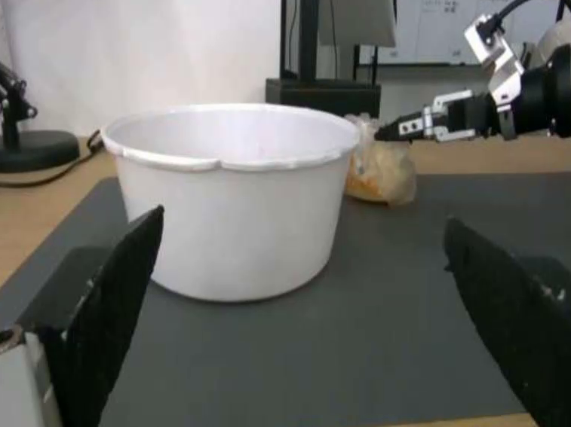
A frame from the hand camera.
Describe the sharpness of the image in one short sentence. The image is somewhat soft and low in resolution, with little fine detail.
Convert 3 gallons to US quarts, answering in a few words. 12 US quarts
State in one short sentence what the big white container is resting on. The big white container is resting on a dark grey mat.
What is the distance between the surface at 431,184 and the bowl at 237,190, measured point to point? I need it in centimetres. The distance is about 38.5 cm.
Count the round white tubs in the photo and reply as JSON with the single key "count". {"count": 1}
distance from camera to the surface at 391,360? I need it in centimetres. It's about 23.8 cm away.
